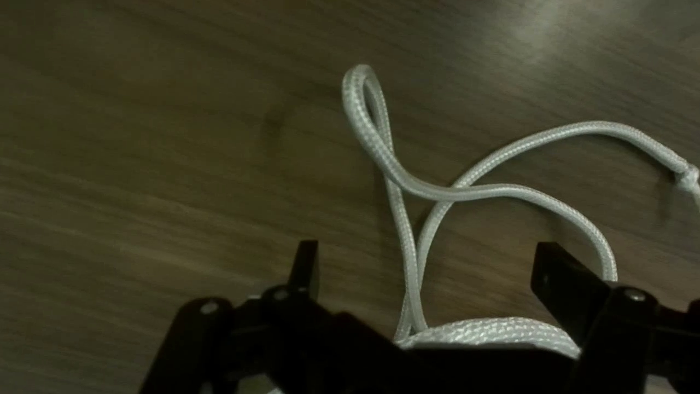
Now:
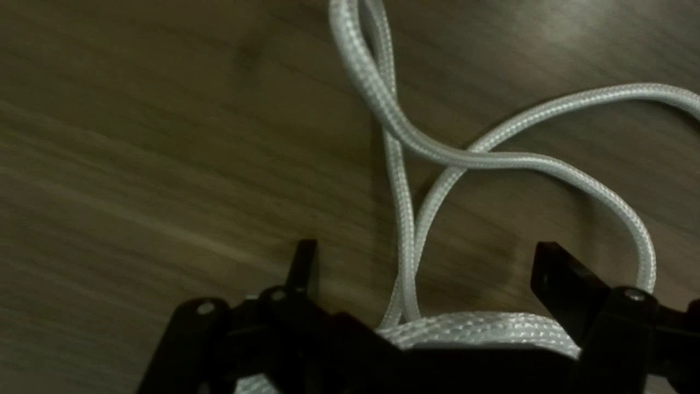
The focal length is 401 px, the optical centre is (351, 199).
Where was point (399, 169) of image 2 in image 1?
[400, 206]
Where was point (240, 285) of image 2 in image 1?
hidden
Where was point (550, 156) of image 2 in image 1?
[520, 184]
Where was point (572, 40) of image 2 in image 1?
[527, 92]
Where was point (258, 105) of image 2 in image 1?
[282, 163]
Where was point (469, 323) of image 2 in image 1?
[468, 329]
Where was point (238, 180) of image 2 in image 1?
[268, 225]
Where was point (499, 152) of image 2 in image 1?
[479, 186]
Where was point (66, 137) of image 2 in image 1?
[128, 202]
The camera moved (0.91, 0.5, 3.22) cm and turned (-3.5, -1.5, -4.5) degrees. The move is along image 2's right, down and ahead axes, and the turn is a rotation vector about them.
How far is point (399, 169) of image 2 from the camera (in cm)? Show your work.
Same point in image 1: (400, 206)
Lens distortion: small
Corrected for the turn = (400, 206) rotated by (3.5, 1.5, 4.5) degrees = (411, 186)
Shift in y = 186 − 169 = 17 px
Pixels from centre = 186 − 199 = -13 px
Depth = (focal length × move down − pixels from centre × move ahead) / shift = (401 × 0.5 − (-13) × 3.22) / 17 = (200.5 − (-41.86)) / 17 = 242.36 / 17 = 14.3 cm
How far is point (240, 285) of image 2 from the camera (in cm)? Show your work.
Same point in image 1: hidden, so can't triangulate
Depth ≈ 16.1 cm
